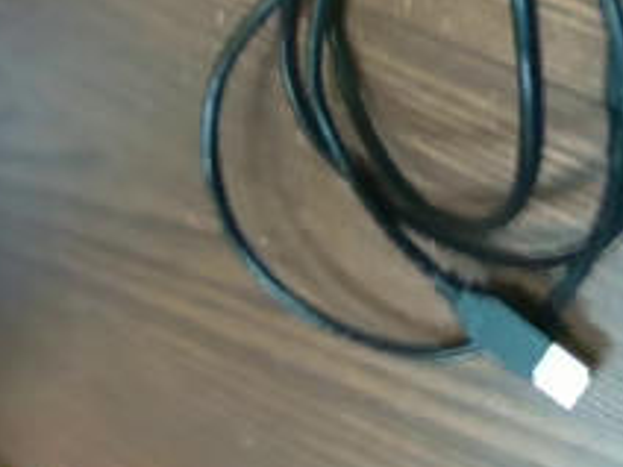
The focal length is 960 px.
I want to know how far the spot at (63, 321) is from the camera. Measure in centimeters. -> 41.8 cm
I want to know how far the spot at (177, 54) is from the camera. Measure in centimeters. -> 32.3 cm
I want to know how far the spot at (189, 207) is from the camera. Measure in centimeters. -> 34.3 cm
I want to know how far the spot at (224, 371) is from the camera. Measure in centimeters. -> 35.8 cm
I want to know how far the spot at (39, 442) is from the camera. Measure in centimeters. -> 46.1 cm
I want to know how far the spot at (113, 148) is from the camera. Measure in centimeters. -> 36.1 cm
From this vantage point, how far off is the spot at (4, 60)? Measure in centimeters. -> 38.8 cm
